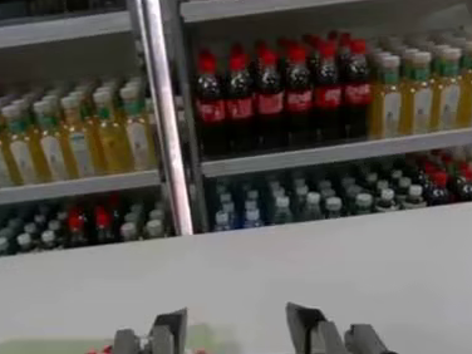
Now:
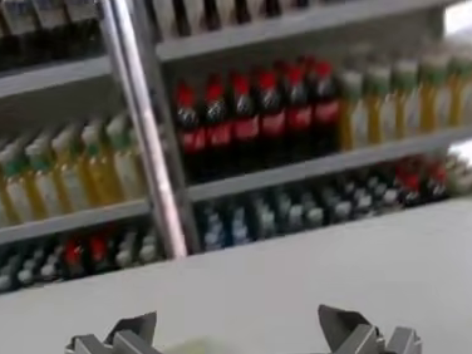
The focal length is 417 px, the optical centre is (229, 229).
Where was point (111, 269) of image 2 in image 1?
[113, 241]
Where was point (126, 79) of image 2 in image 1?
[145, 40]
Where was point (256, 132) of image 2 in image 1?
[280, 109]
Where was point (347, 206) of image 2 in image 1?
[368, 197]
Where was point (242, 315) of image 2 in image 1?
[257, 306]
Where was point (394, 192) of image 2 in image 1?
[420, 187]
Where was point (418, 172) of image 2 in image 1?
[446, 168]
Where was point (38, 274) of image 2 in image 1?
[38, 239]
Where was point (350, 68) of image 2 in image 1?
[387, 49]
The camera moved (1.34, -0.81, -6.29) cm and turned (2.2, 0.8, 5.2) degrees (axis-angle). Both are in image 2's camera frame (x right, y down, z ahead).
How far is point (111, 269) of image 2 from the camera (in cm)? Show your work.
In image 1: (113, 241)
Lens distortion: small
With the camera's turn undone = (113, 241) rotated by (-2.2, -0.8, -5.2) degrees = (109, 268)
Shift in x = 109 − 111 = -2 px, too small to triangulate
Depth by eye ≈ 116.6 cm
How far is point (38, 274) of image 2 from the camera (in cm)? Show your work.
In image 1: (38, 239)
Lens distortion: small
With the camera's turn undone = (38, 239) rotated by (-2.2, -0.8, -5.2) degrees = (33, 273)
Shift in x = 33 − 38 = -5 px, too small to triangulate
Depth by eye ≈ 118.8 cm
